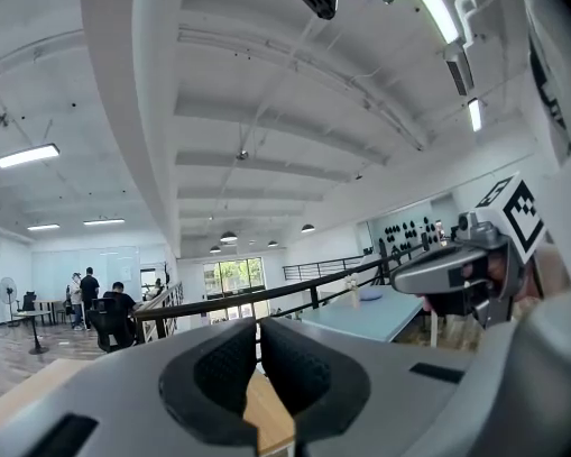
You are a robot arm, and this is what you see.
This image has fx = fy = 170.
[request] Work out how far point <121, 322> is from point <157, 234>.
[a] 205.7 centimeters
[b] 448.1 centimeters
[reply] b
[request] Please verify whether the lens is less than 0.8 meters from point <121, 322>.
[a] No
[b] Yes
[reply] a
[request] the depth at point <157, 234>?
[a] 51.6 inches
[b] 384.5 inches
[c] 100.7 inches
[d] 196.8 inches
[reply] d
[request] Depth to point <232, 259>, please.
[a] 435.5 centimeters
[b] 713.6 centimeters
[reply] b
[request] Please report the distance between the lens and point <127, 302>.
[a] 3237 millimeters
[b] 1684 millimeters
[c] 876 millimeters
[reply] b
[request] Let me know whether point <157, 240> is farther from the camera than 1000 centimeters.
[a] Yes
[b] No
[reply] b
